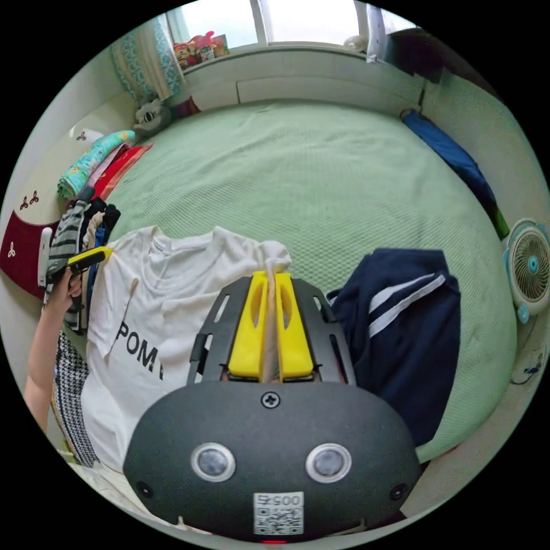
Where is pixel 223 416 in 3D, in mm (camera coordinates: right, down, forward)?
(-17, 45, 39)

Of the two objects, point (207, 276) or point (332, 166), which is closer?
point (207, 276)

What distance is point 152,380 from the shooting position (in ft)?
0.603

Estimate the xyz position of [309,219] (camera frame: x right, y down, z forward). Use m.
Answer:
(0.053, -0.094, 0.241)

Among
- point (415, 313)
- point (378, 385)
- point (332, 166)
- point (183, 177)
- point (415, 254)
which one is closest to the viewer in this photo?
point (378, 385)

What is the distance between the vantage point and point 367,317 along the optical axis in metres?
0.143

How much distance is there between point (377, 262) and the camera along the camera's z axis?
174 millimetres

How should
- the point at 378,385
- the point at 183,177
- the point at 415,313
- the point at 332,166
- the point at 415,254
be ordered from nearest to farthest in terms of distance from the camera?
the point at 378,385
the point at 415,313
the point at 415,254
the point at 332,166
the point at 183,177

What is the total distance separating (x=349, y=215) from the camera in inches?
9.31

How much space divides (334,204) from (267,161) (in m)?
0.210

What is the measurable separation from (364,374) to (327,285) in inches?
4.47

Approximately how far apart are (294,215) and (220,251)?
130 millimetres

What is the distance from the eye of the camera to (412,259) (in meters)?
0.182

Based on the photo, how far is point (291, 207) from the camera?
0.838ft

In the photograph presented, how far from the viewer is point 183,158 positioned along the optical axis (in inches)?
16.06

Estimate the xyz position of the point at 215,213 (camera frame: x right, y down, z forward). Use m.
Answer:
(-0.116, -0.124, 0.278)

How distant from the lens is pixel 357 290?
0.541 ft

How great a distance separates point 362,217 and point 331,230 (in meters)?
0.066

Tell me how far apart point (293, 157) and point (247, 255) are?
0.290 m

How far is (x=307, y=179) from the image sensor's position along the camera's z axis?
0.926ft

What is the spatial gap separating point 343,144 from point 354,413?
22.29 inches

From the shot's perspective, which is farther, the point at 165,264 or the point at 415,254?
the point at 165,264

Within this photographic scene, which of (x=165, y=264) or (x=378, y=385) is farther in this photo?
(x=165, y=264)
